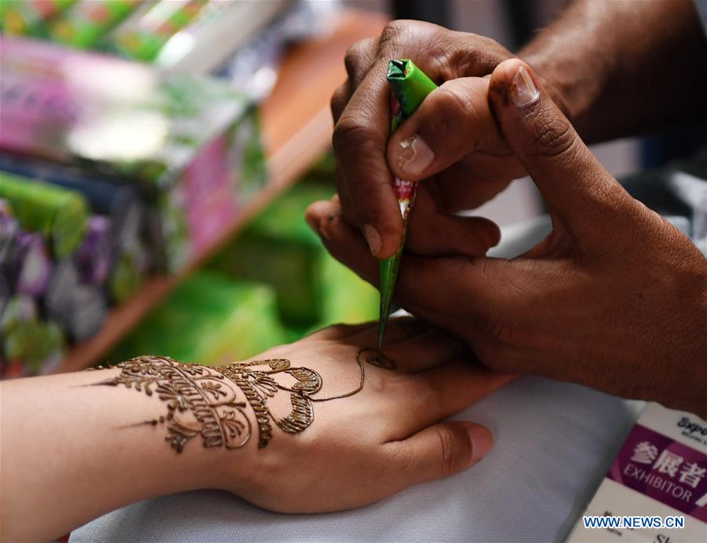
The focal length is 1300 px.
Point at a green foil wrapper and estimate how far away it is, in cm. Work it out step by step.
Position in the image: (404, 190)
Opposite edges: (378, 346), (411, 60)
Size in the image = √((411 - 378)² + (346 - 60)²) = 288 px
Physical size ≈ 12.0 cm
Distance = focal length · physical size / size in the image = 1300 · 12.0 / 288 = 54.2 cm
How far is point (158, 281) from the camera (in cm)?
76.7
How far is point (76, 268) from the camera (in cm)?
70.3
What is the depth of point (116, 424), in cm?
49.8
